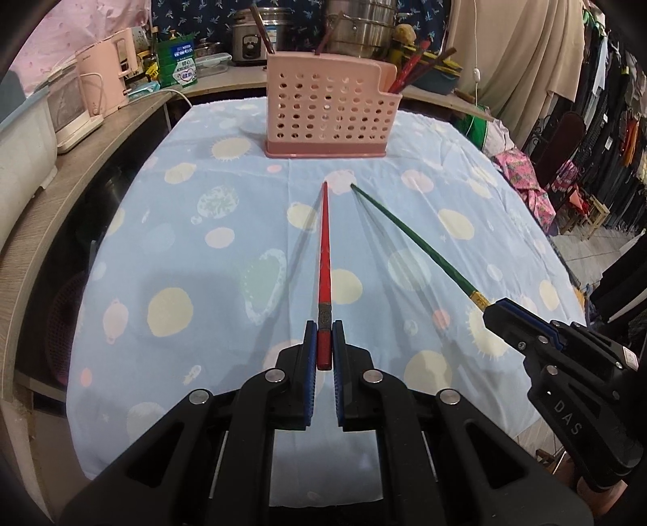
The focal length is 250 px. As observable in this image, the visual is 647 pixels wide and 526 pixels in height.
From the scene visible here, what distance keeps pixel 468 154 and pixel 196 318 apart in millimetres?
547

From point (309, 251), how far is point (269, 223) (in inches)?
2.12

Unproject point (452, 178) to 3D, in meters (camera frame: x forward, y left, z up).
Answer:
(0.340, -0.203, 0.132)

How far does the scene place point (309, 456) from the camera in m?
0.133

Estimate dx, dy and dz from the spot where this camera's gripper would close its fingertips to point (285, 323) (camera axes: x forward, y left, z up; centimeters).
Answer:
(6.1, 3.1, -1.3)

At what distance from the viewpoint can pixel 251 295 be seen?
0.661ft

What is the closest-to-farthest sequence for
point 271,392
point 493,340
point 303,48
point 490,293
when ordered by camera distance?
point 271,392
point 493,340
point 490,293
point 303,48

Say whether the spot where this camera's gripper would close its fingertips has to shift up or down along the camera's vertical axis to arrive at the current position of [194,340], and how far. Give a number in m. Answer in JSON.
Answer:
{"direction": "down", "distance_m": 0.026}

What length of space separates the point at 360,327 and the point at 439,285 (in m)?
0.094

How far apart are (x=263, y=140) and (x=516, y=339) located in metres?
0.392

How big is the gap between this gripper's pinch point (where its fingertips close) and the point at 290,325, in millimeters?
67

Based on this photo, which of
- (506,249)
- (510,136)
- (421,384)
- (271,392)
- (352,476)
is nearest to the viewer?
(271,392)

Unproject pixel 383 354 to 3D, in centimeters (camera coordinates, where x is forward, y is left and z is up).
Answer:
(18.3, -4.7, -7.2)

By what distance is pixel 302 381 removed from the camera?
2.91 inches

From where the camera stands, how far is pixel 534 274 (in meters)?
0.253

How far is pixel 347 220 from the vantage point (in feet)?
0.858

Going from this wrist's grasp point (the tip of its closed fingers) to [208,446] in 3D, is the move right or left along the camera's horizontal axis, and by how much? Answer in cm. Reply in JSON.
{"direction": "left", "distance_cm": 3.1}

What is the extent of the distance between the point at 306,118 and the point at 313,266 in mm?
196

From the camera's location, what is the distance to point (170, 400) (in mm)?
140

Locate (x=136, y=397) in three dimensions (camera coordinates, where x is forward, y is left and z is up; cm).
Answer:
(13.4, 15.0, -10.7)

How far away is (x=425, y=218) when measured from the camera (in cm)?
27.8

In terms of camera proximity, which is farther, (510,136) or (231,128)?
(510,136)

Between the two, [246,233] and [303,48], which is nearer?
[246,233]

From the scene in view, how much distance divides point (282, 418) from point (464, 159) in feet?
1.666

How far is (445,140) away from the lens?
0.450m

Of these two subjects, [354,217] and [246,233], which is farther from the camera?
[354,217]

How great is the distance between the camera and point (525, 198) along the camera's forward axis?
72.6 cm
